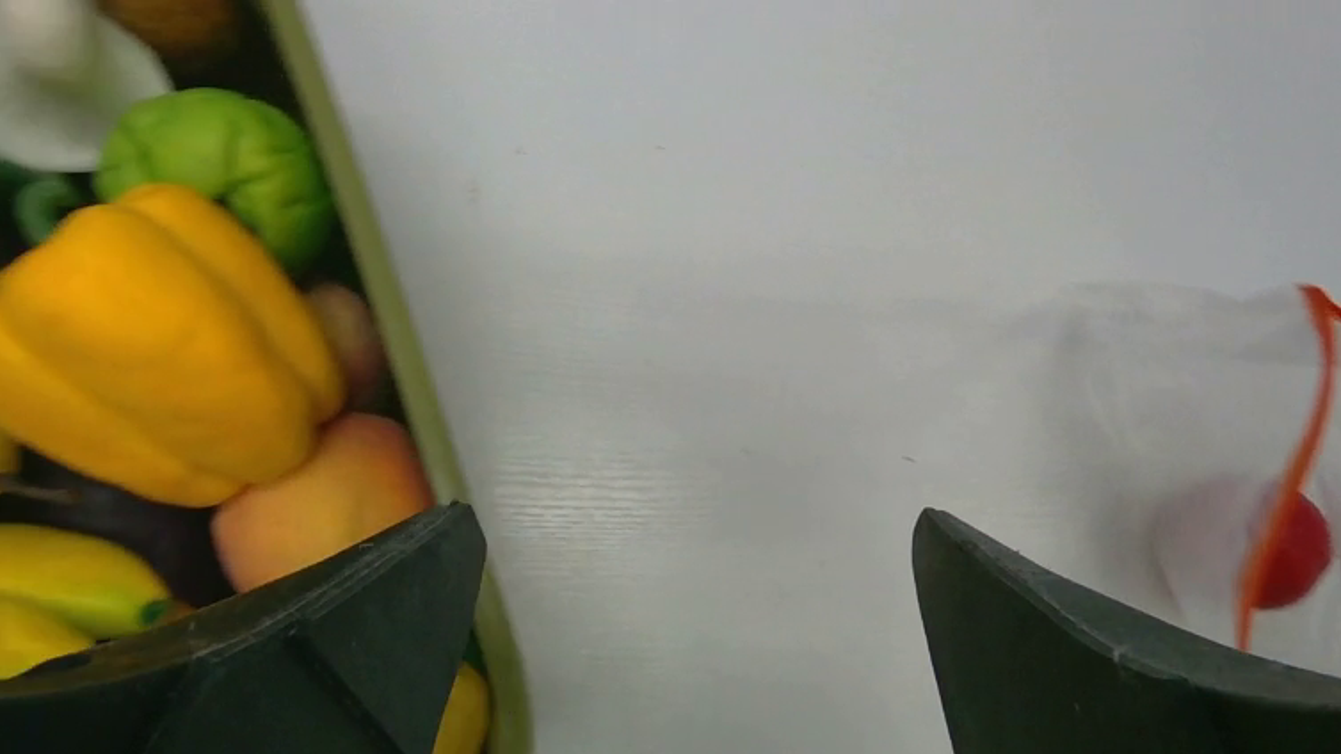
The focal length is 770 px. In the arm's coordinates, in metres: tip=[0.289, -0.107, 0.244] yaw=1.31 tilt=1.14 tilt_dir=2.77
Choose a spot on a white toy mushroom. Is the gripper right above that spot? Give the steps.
White toy mushroom: at (56, 70)
Where the gripper would land: (606, 581)
Error right in the image ≈ -0.181 m
Error up in the image ≈ 0.142 m
Image right, in the arm's axes = (cos(yaw), sin(yaw)) = (cos(1.31), sin(1.31)) = (0.258, 0.966)
Image up, in the arm's axes = (-sin(yaw), cos(yaw)) = (-0.966, 0.258)
Move = error right × image right + error up × image up = -0.181 × (0.258, 0.966) + 0.142 × (-0.966, 0.258) = (-0.184, -0.138) m
Target = tip + move = (0.289, -0.107) + (-0.184, -0.138) = (0.105, -0.245) m
Length of the move = √((-0.184)² + (-0.138)²) = 0.230 m
Lined up (within 0.02 m)? 0.230 ≥ 0.02, so no
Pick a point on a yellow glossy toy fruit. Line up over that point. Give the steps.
Yellow glossy toy fruit: at (61, 569)
Where the gripper would land: (606, 581)
Error right in the image ≈ -0.158 m
Error up in the image ≈ -0.006 m
Image right, in the arm's axes = (cos(yaw), sin(yaw)) = (cos(1.31), sin(1.31)) = (0.258, 0.966)
Image up, in the arm's axes = (-sin(yaw), cos(yaw)) = (-0.966, 0.258)
Move = error right × image right + error up × image up = -0.158 × (0.258, 0.966) + (-0.006) × (-0.966, 0.258) = (-0.035, -0.154) m
Target = tip + move = (0.289, -0.107) + (-0.035, -0.154) = (0.254, -0.261) m
Length of the move = √((-0.035)² + (-0.154)²) = 0.158 m
Lined up to begin with (within 0.02 m)? 0.158 ≥ 0.02, so no
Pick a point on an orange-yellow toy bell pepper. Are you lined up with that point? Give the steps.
Orange-yellow toy bell pepper: at (144, 360)
Where the gripper would land: (606, 581)
Error right in the image ≈ -0.127 m
Error up in the image ≈ 0.043 m
Image right, in the arm's axes = (cos(yaw), sin(yaw)) = (cos(1.31), sin(1.31)) = (0.258, 0.966)
Image up, in the arm's axes = (-sin(yaw), cos(yaw)) = (-0.966, 0.258)
Move = error right × image right + error up × image up = -0.127 × (0.258, 0.966) + 0.043 × (-0.966, 0.258) = (-0.074, -0.112) m
Target = tip + move = (0.289, -0.107) + (-0.074, -0.112) = (0.215, -0.219) m
Length of the move = √((-0.074)² + (-0.112)²) = 0.134 m
Lined up (within 0.02 m)? 0.134 ≥ 0.02, so no
